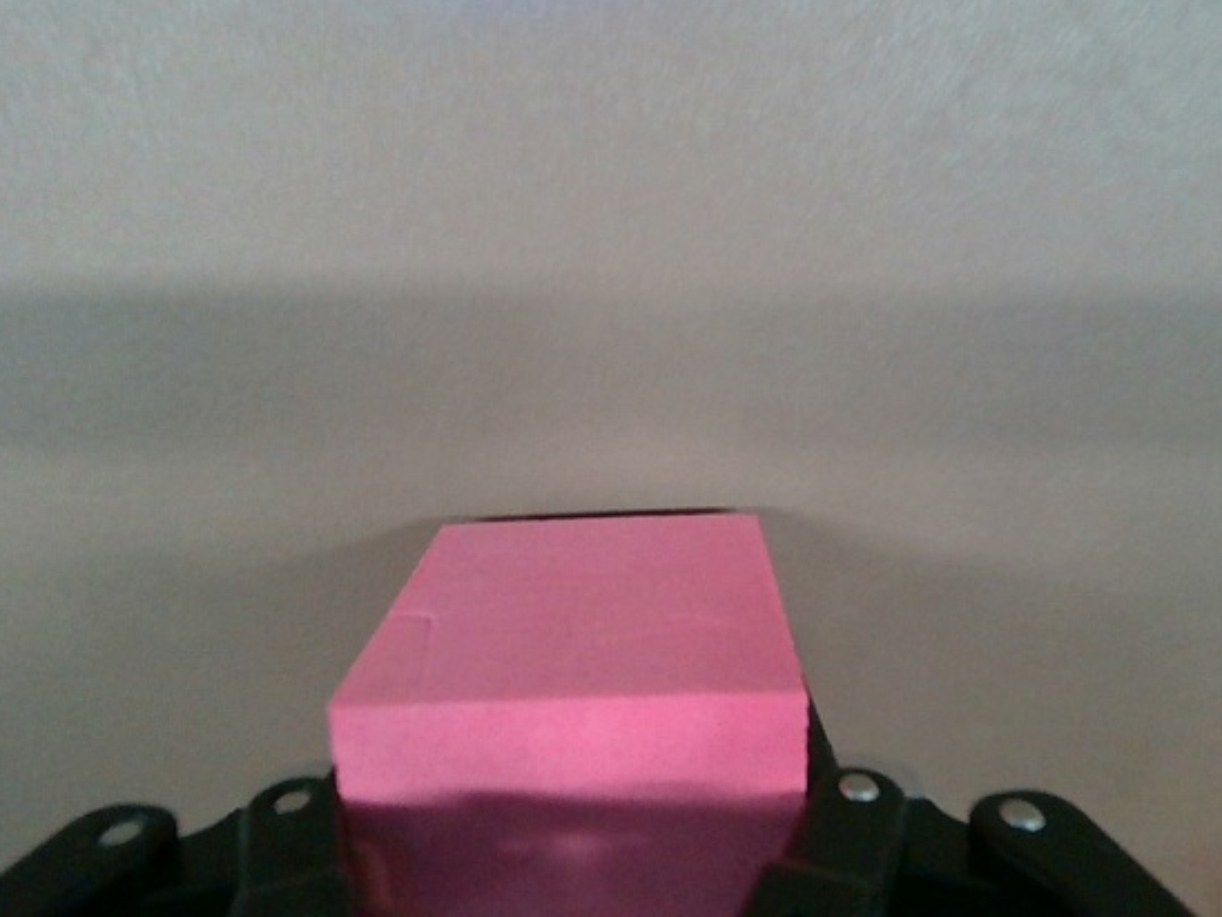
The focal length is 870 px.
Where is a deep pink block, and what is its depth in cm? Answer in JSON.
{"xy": [571, 710], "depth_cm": 10.6}
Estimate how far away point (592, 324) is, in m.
0.162
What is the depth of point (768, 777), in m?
0.109
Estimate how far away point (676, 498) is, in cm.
17.1
